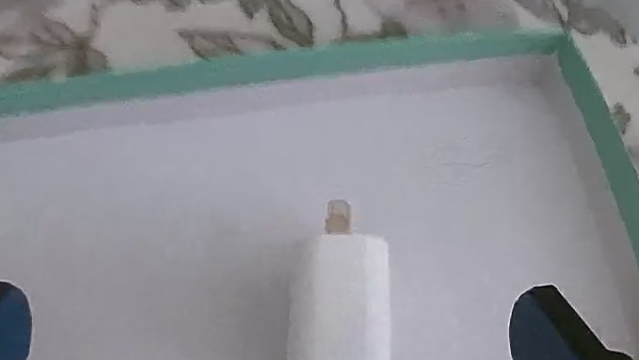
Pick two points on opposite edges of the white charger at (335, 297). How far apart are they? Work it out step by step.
Actual span ≈ 2.6 cm
Edge pixels: (290, 297), (390, 297)
Apparent span = 390 - 290 = 100 px
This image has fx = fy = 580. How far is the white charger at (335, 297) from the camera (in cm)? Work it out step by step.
Distance from the camera = focal length * actual span / apparent span = 580 * 2.6 / 100 = 15.1 cm
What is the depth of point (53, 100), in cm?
20.3
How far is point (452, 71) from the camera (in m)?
0.22
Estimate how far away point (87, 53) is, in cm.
24.4
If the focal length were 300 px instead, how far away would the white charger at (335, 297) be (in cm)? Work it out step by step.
Distance from the camera = focal length * actual span / apparent span = 300 * 2.6 / 100 = 7.8 cm
